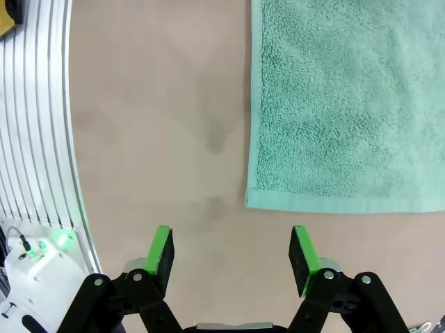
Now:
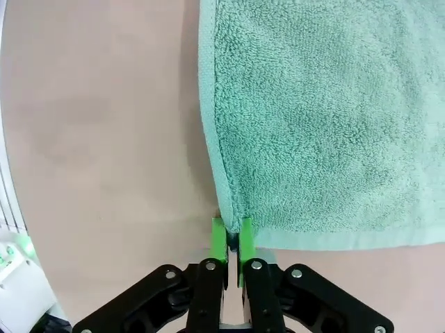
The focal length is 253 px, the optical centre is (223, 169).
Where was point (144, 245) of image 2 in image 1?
[203, 215]
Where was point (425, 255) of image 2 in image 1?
[425, 222]
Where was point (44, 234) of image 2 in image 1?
[106, 214]
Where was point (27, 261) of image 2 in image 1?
[60, 254]
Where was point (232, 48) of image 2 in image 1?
[274, 62]
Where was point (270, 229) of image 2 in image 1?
[303, 195]
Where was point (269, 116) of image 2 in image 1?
[301, 109]
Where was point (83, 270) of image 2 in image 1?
[142, 244]
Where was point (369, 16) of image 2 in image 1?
[369, 36]
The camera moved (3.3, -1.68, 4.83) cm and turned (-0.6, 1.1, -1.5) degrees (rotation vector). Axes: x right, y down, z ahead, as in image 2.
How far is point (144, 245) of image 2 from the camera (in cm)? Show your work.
Same point in image 1: (203, 215)
Lens distortion: too large to triangulate
Depth by eye ≈ 16.5 cm
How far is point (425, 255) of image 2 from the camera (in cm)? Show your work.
Same point in image 1: (425, 222)
Lens distortion: too large to triangulate
Depth by eye ≈ 16.9 cm
